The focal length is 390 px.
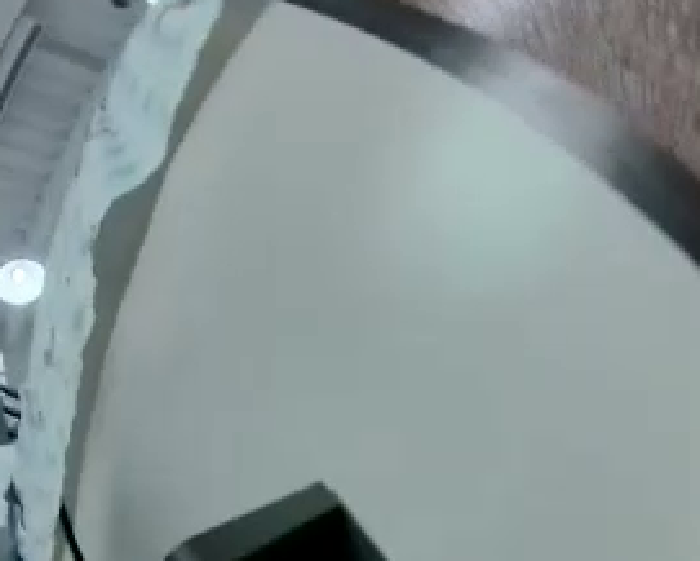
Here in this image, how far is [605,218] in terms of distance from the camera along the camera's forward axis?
0.156m

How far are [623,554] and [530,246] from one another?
15.1 cm

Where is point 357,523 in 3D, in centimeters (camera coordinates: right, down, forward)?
(-0.1, 14.4, 20.5)

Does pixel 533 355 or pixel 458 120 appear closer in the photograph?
pixel 533 355

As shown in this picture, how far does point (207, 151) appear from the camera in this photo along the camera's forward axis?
380 mm

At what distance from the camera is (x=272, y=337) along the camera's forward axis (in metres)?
0.277

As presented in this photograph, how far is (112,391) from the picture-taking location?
46.3 cm

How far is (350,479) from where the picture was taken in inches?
8.47

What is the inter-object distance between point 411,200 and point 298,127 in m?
0.123

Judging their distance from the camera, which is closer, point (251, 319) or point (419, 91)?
point (419, 91)

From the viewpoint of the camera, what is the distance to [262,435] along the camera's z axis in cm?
27.1

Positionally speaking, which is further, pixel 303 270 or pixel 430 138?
pixel 303 270

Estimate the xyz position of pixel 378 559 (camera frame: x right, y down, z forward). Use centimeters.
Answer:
(1.0, 16.2, 19.0)

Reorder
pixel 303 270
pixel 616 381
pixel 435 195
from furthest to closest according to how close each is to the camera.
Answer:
pixel 303 270, pixel 435 195, pixel 616 381

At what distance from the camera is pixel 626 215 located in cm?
15.1

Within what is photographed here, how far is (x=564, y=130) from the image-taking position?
0.179 m

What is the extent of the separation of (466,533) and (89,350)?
20.21 inches

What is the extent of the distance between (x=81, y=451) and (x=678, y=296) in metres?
0.744

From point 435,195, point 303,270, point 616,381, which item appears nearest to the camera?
point 616,381

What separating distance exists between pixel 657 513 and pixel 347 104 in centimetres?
29.4

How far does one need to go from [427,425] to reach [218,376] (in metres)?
0.193

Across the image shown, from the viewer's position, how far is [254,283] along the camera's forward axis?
0.299m

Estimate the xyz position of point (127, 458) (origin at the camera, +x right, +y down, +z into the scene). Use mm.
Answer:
(-278, 190, 422)
